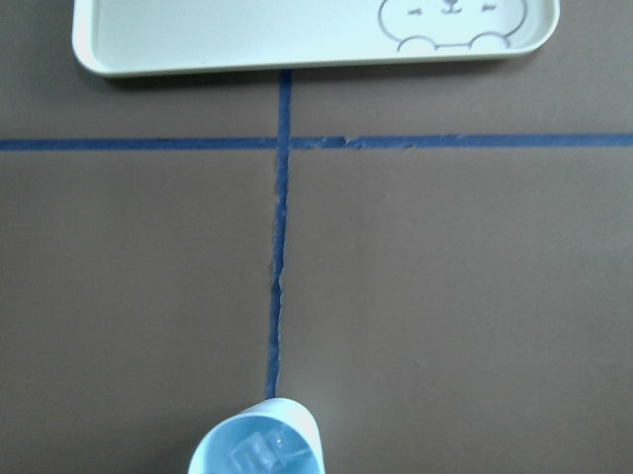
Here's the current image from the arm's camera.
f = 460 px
Distance of the spot at pixel 44,412 from the lens, in cm? Just the number.
35.2
Give me the range from the camera to the spot at pixel 225,197. Answer in cm. Just the number.
35.9
Depth to the spot at pixel 448,97, please. Answer in cm. Just the number.
35.2
How far back from the lens is the spot at pixel 490,18, in cm? Just the number.
35.6
